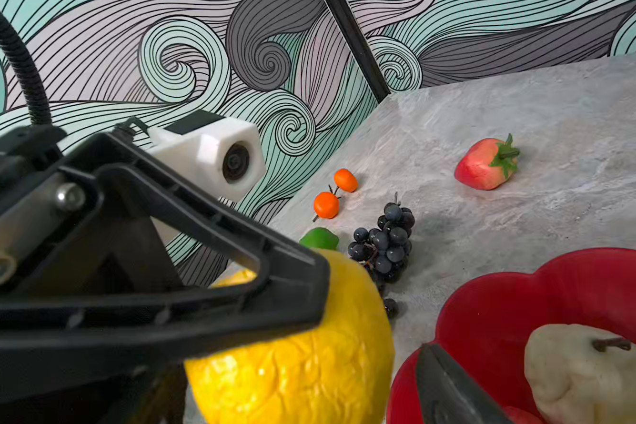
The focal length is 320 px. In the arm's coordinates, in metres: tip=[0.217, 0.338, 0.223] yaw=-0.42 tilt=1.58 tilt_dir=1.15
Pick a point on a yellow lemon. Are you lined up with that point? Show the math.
Yellow lemon: at (292, 398)
Where the gripper would land, going straight down: (297, 362)
Offset right in the picture ≈ 0.012 m
Offset up in the picture ≈ -0.023 m
Picture right, in the arm's axes = (cos(yaw), sin(yaw)) = (cos(-0.42), sin(-0.42)) = (0.913, -0.408)
Picture up, in the arm's axes = (-sin(yaw), cos(yaw)) = (0.408, 0.913)
Move = offset right × picture right + offset up × picture up = 0.012 × (0.913, -0.408) + (-0.023) × (0.408, 0.913) = (0.002, -0.026) m
New position = tip + move = (0.217, 0.338) + (0.002, -0.026) = (0.219, 0.312) m
Distance to move = √(0.002² + (-0.026)²) = 0.026 m
Lined up (within 0.02 m)? 0.026 ≥ 0.02, so no
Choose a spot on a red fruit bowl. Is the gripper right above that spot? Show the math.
Red fruit bowl: at (628, 292)
Where the gripper would land, going straight down: (297, 362)
Offset right in the picture ≈ 0.155 m
Offset up in the picture ≈ 0.105 m
Picture right, in the arm's axes = (cos(yaw), sin(yaw)) = (cos(-0.42), sin(-0.42)) = (0.913, -0.408)
Picture up, in the arm's axes = (-sin(yaw), cos(yaw)) = (0.408, 0.913)
Move = offset right × picture right + offset up × picture up = 0.155 × (0.913, -0.408) + 0.105 × (0.408, 0.913) = (0.184, 0.033) m
New position = tip + move = (0.217, 0.338) + (0.184, 0.033) = (0.401, 0.371) m
Distance to move = √(0.184² + 0.033²) = 0.187 m
Lined up (within 0.02 m)? 0.187 ≥ 0.02, so no
